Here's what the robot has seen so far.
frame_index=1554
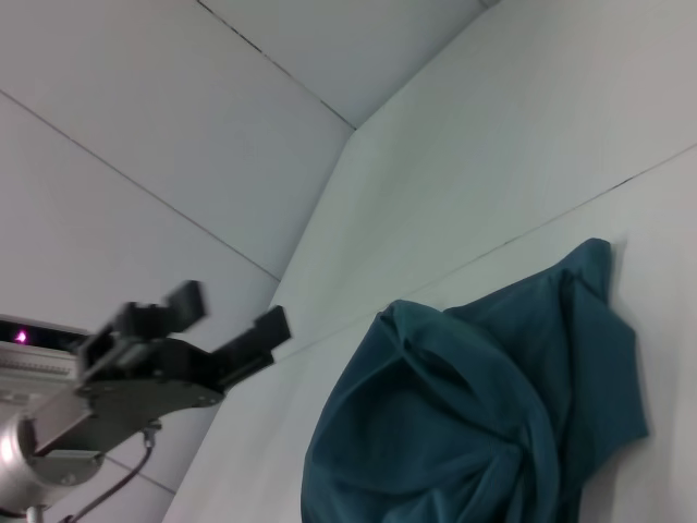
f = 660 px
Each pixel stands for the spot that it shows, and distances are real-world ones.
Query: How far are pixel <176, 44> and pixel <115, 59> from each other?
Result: 114 mm
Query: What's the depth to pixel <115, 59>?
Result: 1090 mm
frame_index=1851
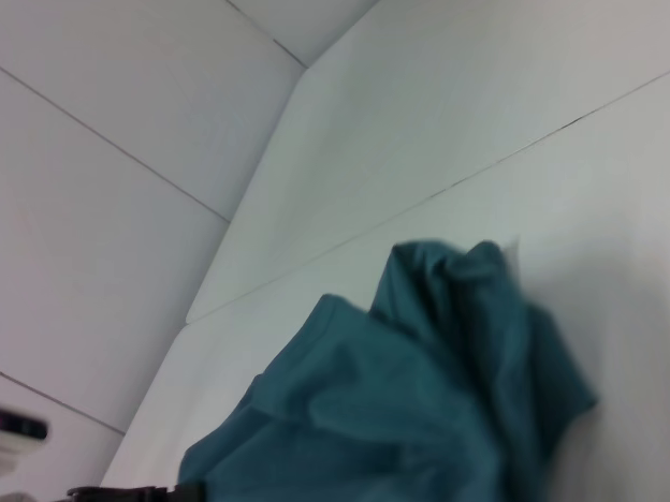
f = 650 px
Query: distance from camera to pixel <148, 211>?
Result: 1050 mm
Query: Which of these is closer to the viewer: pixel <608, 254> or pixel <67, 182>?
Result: pixel <608, 254>
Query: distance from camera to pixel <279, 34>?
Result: 1227 mm
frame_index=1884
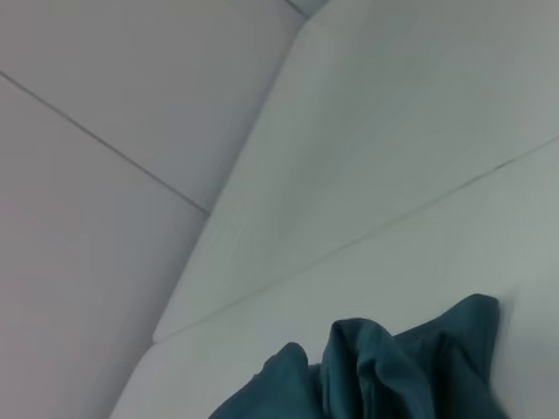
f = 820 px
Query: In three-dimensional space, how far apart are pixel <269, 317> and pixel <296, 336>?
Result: 77 mm
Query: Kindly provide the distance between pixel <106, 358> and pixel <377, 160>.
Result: 466 mm
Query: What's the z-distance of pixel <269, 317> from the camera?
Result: 722 mm
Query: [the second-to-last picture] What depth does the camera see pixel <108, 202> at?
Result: 1016 mm
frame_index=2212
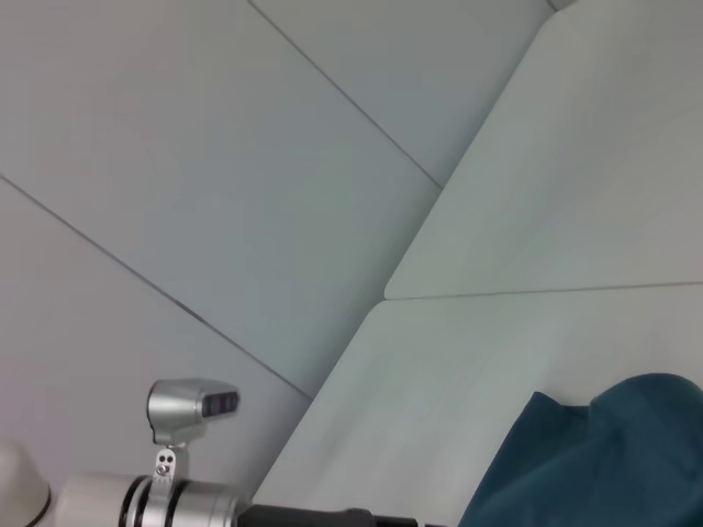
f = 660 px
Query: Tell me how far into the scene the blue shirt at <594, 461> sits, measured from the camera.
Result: 473 mm
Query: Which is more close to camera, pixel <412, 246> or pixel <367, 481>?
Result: pixel <367, 481>
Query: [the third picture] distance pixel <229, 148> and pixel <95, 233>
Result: 235 mm
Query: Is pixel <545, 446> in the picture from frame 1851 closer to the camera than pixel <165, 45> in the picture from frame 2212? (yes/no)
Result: yes
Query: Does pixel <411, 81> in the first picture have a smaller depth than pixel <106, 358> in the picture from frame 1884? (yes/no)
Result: no
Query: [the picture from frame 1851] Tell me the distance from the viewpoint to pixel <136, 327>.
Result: 997 mm
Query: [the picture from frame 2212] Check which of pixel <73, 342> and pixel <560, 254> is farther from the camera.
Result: pixel <73, 342>
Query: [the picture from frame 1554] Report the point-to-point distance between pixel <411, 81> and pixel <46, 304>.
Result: 699 mm
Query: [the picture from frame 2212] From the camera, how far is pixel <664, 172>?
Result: 631 mm
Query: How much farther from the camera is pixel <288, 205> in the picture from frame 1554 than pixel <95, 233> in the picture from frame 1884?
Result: 157 mm
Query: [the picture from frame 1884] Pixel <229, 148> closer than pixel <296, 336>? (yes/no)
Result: no
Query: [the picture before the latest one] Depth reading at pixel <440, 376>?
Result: 415 mm
